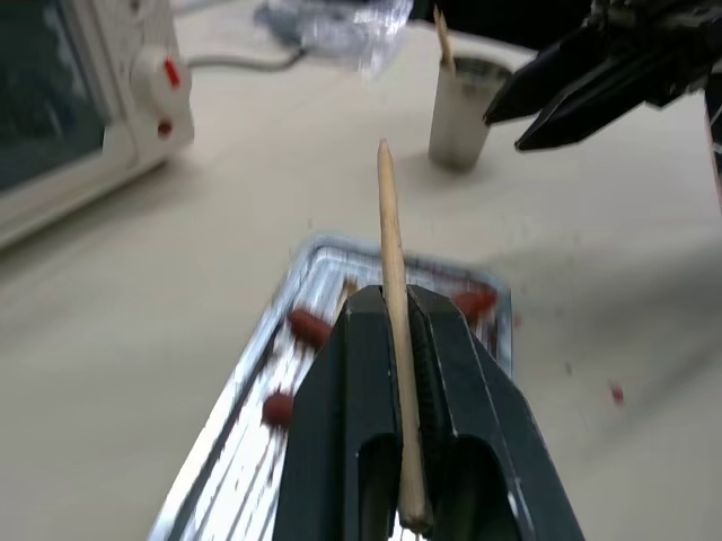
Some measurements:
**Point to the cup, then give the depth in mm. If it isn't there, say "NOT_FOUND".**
column 463, row 118, 364 mm

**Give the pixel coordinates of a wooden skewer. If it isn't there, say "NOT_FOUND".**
column 392, row 258

